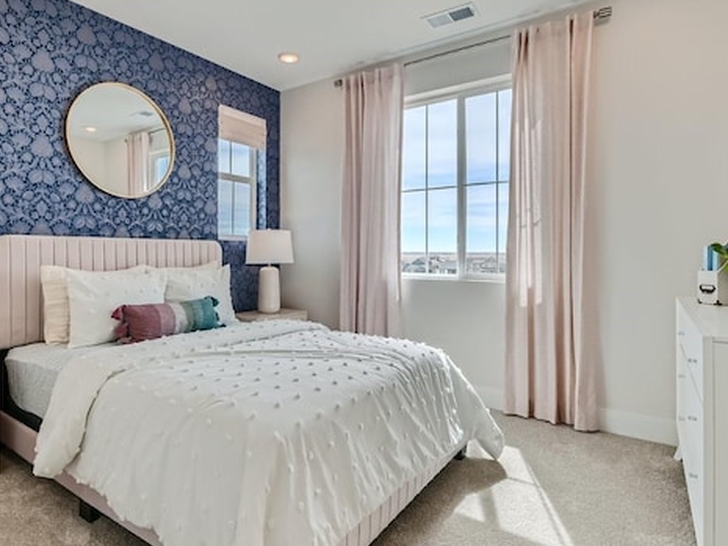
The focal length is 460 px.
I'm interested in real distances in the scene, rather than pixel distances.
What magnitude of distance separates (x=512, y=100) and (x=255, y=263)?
2.33 metres

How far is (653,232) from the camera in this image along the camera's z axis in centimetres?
289

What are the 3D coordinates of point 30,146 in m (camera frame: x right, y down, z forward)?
(-2.01, -0.76, 2.49)

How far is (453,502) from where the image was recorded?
2.12 metres

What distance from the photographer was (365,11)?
2937 millimetres

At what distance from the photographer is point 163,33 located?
310cm

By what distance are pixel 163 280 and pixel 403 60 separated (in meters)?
2.53

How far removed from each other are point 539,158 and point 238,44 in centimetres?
233

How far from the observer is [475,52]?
11.2 feet

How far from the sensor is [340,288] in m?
3.95

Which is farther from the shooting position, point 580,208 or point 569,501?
point 580,208

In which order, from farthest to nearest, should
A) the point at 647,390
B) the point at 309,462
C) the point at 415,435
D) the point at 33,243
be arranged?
1. the point at 647,390
2. the point at 33,243
3. the point at 415,435
4. the point at 309,462

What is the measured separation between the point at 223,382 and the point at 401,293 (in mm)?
2260

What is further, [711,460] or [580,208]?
[580,208]

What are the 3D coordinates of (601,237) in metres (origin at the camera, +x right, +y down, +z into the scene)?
(1.46, -0.23, 3.02)

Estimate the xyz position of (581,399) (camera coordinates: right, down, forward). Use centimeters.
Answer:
(132, 78, 304)

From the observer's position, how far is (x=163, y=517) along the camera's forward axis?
1388 millimetres

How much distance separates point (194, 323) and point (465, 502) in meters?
1.68

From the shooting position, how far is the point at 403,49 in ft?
11.5

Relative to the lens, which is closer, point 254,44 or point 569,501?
point 569,501

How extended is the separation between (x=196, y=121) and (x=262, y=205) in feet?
3.28

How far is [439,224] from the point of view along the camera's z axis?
3677 mm

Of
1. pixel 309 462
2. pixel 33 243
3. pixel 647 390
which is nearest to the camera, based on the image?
pixel 309 462
